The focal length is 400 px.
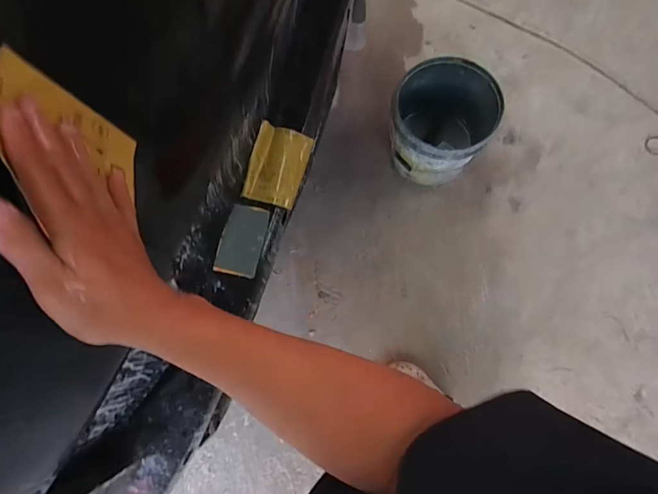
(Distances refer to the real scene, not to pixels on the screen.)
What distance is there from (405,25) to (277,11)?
1198 millimetres

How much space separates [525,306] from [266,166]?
3.228 ft

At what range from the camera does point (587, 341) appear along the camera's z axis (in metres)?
1.23

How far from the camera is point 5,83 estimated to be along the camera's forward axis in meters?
0.26

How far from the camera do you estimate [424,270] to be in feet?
4.38

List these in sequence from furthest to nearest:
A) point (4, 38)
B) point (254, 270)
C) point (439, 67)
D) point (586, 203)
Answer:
point (586, 203) → point (439, 67) → point (254, 270) → point (4, 38)

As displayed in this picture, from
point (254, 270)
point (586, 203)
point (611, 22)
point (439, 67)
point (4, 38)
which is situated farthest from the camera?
point (611, 22)

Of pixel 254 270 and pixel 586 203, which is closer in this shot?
pixel 254 270

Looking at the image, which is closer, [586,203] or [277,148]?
[277,148]

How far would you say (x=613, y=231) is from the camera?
1269 millimetres

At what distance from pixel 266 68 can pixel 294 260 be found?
79.7cm

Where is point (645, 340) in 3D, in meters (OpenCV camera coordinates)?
(0.964, 0.283, 1.212)

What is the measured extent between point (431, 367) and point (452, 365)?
2.54 inches

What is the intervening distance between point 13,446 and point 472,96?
125.4cm

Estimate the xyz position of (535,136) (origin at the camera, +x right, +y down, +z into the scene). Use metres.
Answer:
(0.707, -0.377, 1.366)

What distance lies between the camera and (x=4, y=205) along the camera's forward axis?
23.0 centimetres

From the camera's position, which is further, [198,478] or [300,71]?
[198,478]

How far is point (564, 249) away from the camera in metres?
1.28

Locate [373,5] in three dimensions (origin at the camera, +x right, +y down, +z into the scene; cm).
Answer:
(18.2, -97.6, 161.9)

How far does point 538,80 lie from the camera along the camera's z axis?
1.37 metres

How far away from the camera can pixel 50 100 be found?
0.954ft

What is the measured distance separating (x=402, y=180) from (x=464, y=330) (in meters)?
0.53

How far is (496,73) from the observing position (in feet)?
4.86
